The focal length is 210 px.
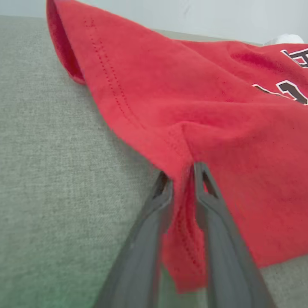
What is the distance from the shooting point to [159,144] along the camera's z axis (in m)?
0.103

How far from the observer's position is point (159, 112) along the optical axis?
0.393ft

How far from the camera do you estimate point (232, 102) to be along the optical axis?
0.402 feet

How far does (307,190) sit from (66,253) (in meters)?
0.127

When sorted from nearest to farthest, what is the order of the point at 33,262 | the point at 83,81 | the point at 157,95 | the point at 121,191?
the point at 33,262 → the point at 121,191 → the point at 157,95 → the point at 83,81

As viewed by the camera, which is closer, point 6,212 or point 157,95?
point 6,212

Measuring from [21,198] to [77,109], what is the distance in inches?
2.40

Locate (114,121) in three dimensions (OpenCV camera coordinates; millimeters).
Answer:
(-22, -18, 121)

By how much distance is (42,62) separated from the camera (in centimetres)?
16.4

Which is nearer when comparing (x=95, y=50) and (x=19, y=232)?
(x=19, y=232)

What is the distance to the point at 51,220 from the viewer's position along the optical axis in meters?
0.094

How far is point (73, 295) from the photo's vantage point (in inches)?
3.14

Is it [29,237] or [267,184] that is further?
[267,184]

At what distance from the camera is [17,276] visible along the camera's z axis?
8.1 centimetres

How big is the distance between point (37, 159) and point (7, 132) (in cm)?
2.6

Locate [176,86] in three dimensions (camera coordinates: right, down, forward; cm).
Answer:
(1.4, -4.3, 13.1)

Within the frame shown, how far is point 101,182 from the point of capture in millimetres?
107

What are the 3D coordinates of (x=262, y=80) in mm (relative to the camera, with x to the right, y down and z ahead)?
(101, -69, 183)

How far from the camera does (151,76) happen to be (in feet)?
0.427

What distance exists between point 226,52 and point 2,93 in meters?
0.179

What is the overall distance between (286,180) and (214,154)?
0.046 metres

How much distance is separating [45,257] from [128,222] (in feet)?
0.110

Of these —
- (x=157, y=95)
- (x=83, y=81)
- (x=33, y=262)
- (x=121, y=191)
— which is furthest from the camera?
(x=83, y=81)
